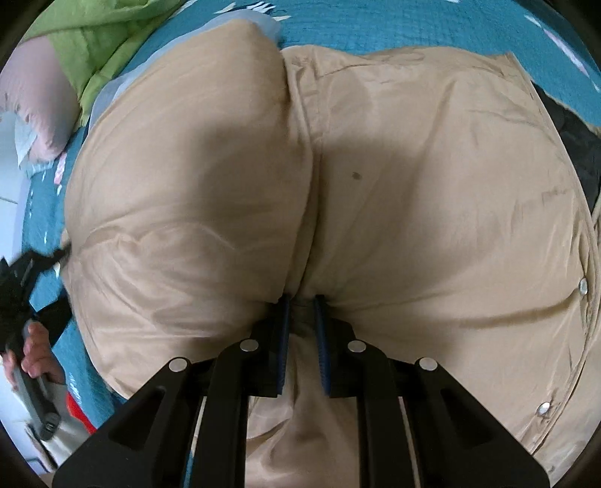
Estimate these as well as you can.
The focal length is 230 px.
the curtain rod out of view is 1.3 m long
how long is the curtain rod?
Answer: 1.3 m
How far is the surface at (415, 301) from me, looking through this camera, in millimetres? Number only.
Answer: 89
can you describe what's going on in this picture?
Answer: a puffy tan garment is spread over a blue patterned cloth, with two black gripper fingers reaching in from the bottom and pressing near its middle. on the left a hand is holding another black tool at the garment's edge. some green and pink fabric sits in the top left corner.
How much distance separates the camera from the large tan jacket at (413, 195), in millimetres? Number only.
Answer: 91
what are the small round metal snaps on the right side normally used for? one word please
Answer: fastening
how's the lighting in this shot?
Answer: it's fairly bright overall, with soft shadows falling across the middle of the fabric.
